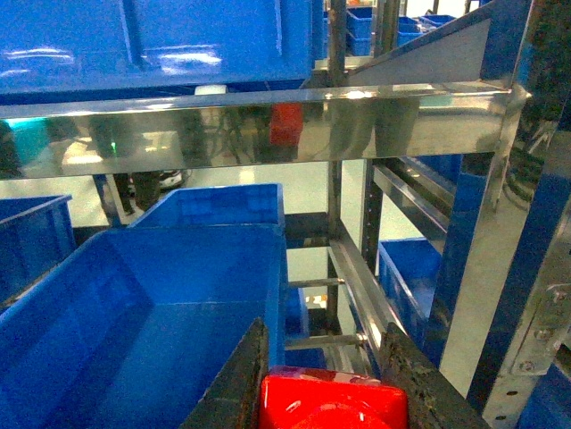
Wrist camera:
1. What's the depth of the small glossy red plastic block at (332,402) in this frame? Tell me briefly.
It's about 7.1 centimeters away.
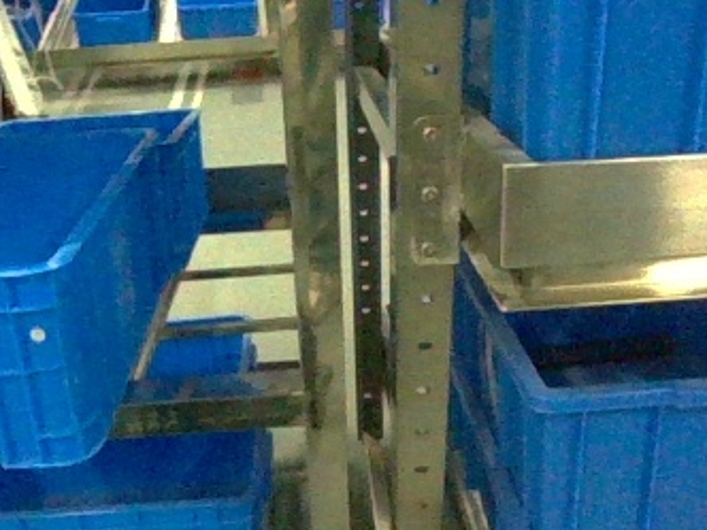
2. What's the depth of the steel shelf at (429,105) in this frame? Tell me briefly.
It's about 65.9 centimeters away.
